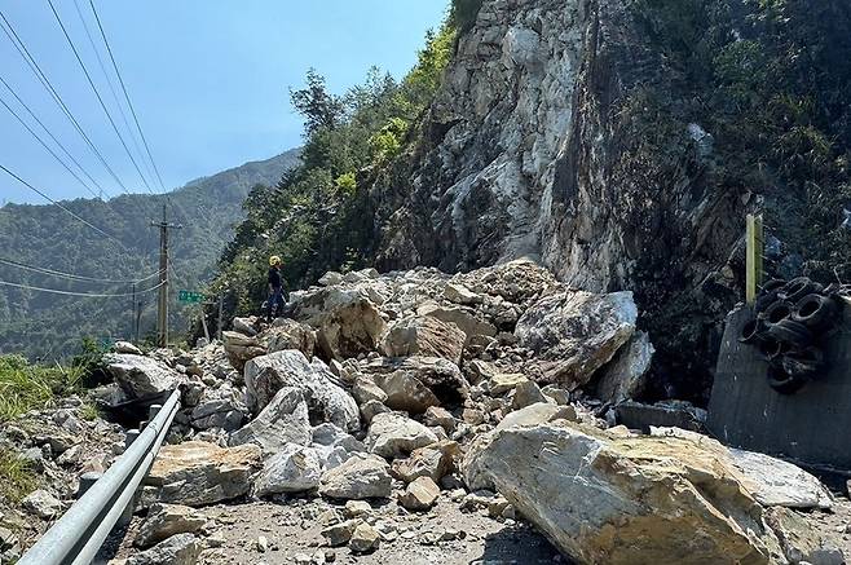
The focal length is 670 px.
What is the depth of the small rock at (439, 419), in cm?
607.4
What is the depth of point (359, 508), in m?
4.021
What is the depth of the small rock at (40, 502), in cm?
462.9
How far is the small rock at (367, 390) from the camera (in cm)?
641.0
